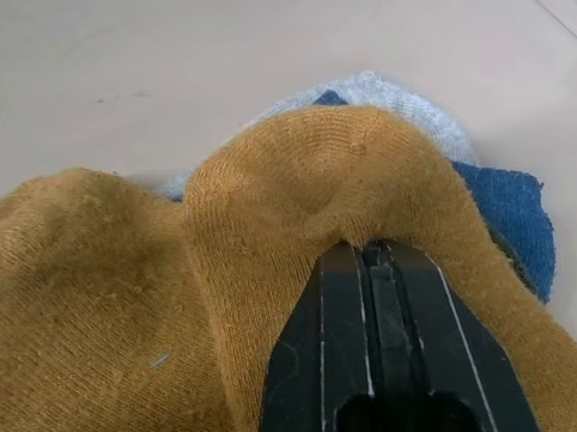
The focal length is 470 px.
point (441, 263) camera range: 9.8 cm
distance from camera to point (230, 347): 8.8 cm
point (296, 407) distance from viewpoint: 5.6 cm
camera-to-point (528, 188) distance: 12.2 cm
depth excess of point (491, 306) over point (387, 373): 3.4 cm
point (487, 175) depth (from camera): 12.4 cm
